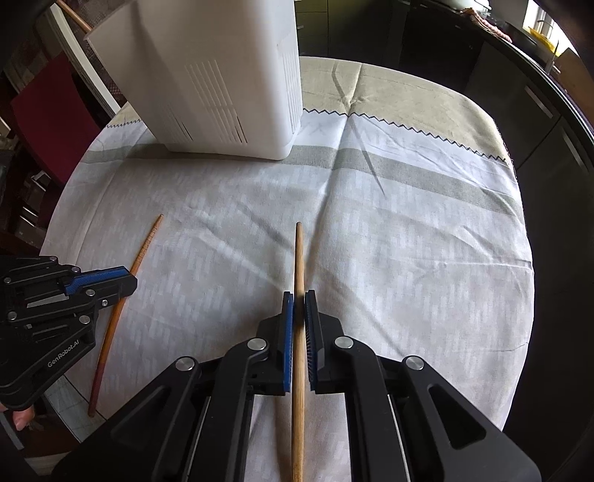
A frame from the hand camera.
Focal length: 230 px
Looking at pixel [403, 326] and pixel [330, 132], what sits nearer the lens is pixel [403, 326].
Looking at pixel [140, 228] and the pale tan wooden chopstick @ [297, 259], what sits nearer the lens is the pale tan wooden chopstick @ [297, 259].
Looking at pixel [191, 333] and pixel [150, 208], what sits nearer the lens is pixel [191, 333].
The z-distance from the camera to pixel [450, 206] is 5.9 in.
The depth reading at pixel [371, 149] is 6.8 in.
